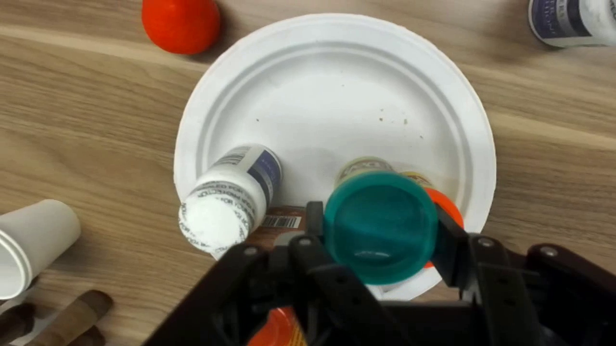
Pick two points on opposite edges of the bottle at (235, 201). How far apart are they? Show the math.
Real size ≈ 4.4 cm
Opposite edges: (205, 172), (260, 224)
Apparent size = √((260 − 205)² + (224 − 172)²) = 76 px
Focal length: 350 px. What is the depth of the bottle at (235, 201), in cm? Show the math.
Distance from the camera = focal length × real size ÷ apparent size = 350 × 4.4 ÷ 76 = 20.3 cm
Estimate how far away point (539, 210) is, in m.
0.248
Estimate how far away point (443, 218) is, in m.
0.146
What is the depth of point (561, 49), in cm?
21.3
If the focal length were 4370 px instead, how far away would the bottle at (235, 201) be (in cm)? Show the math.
Distance from the camera = focal length × real size ÷ apparent size = 4370 × 4.4 ÷ 76 = 253.0 cm
